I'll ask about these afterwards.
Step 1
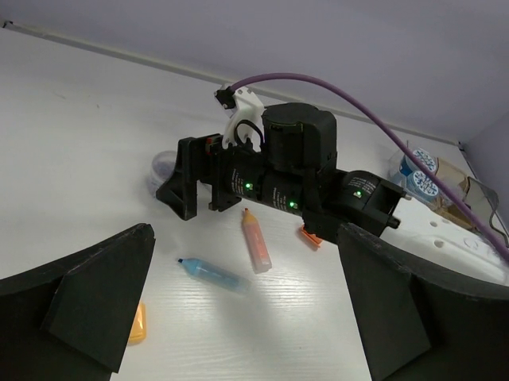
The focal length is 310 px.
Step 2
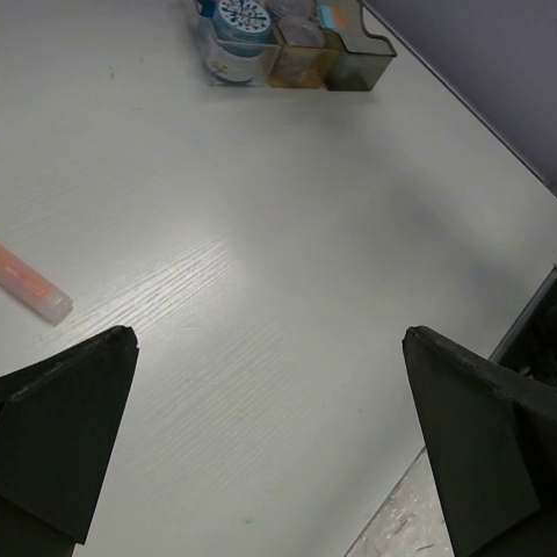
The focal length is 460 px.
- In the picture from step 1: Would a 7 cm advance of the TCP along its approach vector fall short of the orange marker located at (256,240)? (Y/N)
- Y
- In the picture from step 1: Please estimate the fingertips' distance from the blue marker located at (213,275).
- From the end effector fingertips to the blue marker located at (213,275) it is 27.8 cm.
